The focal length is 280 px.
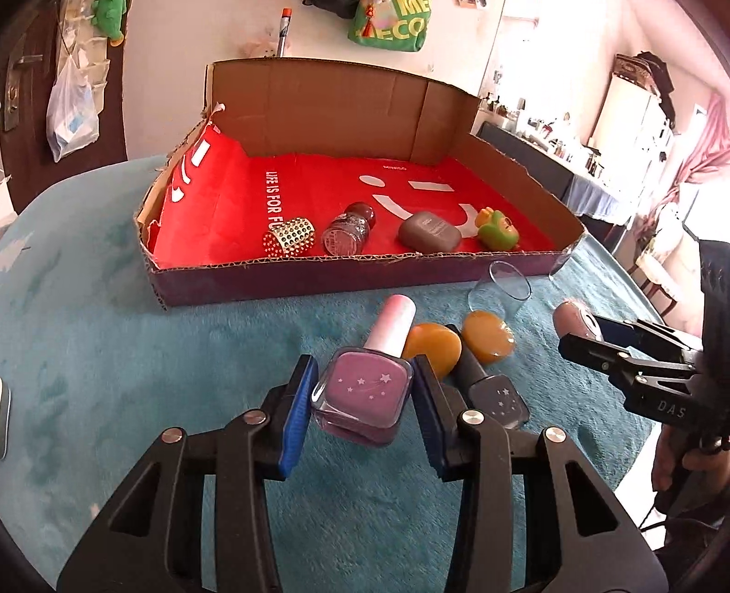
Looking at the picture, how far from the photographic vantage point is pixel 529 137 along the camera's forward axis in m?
1.247

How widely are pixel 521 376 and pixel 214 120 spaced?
0.405 m

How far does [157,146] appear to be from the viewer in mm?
890

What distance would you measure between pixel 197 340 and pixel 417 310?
0.456 feet

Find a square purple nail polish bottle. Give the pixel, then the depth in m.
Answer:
(361,396), 0.101 m

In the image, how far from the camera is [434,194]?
0.332 m

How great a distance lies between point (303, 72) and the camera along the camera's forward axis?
25.5cm

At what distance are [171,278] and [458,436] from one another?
0.145 m

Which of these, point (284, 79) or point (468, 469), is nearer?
point (468, 469)

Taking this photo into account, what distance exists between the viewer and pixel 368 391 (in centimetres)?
10.2

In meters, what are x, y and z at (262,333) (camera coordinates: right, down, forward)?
(-0.058, 0.021, 0.152)

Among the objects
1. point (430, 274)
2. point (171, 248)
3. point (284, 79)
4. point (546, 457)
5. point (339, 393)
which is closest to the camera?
point (546, 457)

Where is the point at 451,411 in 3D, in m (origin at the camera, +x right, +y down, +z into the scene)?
(0.027, 0.037, 0.083)

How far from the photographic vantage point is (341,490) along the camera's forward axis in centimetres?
10.3

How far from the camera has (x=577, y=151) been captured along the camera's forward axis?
129.9cm

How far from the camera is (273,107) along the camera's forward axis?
0.279m

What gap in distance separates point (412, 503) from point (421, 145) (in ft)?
1.383

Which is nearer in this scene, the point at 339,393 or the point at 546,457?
the point at 546,457
